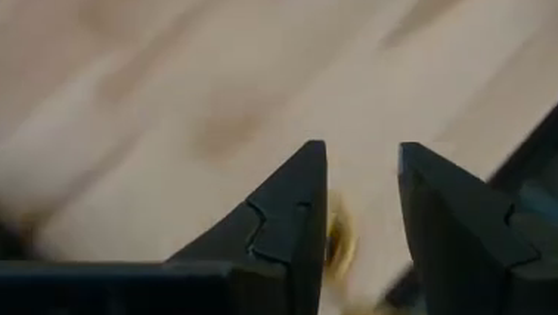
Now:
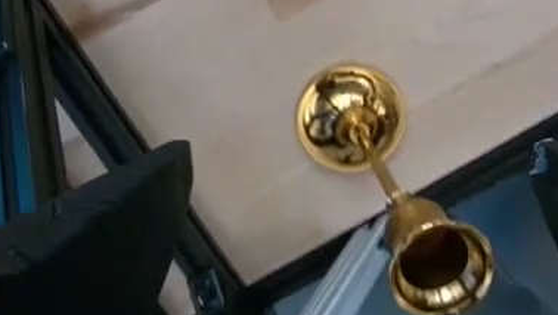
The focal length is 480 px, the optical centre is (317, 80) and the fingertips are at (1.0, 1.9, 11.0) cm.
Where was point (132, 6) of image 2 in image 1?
[78, 187]
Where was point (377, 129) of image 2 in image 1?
[329, 251]
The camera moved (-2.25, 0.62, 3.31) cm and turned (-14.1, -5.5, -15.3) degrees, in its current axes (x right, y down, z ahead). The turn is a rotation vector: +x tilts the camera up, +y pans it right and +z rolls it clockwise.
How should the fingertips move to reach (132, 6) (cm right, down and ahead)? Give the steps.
In image 1: (78, 187)
Lens distortion: small
With the camera's turn undone = (78, 187) rotated by (14.1, 5.5, 15.3) degrees = (131, 9)
Disparity in y = 9 - 6 = 3 px, too small to triangulate
Depth by eye ~ 27.2 cm
Right of the camera = (x - centre x) * depth / focal length = (132 - 317) * 27.2 / 480 = -10.5 cm
Down from the camera = (y - centre y) * depth / focal length = (6 - 80) * 27.2 / 480 = -4.2 cm
Offset = (right, down, depth) - fingertips = (-10.5, -4.2, 27.2) - (1.0, 1.9, 11.0) = (-11.5, -6.1, 16.2) cm
If I closed now, would that point be between the fingertips? no
